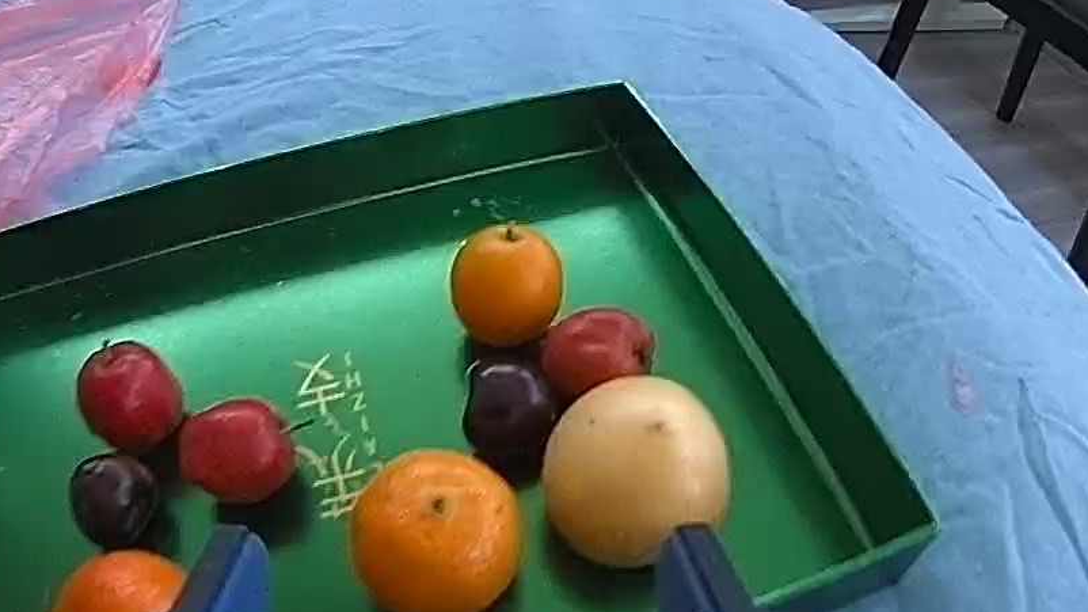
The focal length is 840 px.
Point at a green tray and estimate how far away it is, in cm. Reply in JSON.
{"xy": [293, 280], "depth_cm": 30.8}
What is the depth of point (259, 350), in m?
0.28
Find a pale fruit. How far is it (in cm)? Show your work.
Position in the image: (639, 452)
Opposite edges: (549, 520), (712, 420)
Size in pixels = sqrt((712 - 549)^2 + (520 - 420)^2) = 191 px
Actual size ≈ 5.1 cm
Depth = focal length * actual size / size in pixels = 840 * 5.1 / 191 = 22.4 cm
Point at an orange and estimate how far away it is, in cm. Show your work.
Position in the image: (436, 531)
Opposite edges: (349, 536), (521, 536)
Size in pixels = 521 - 349 = 172 px
Actual size ≈ 4.4 cm
Depth = focal length * actual size / size in pixels = 840 * 4.4 / 172 = 21.5 cm
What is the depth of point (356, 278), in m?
0.31
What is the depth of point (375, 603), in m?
0.22
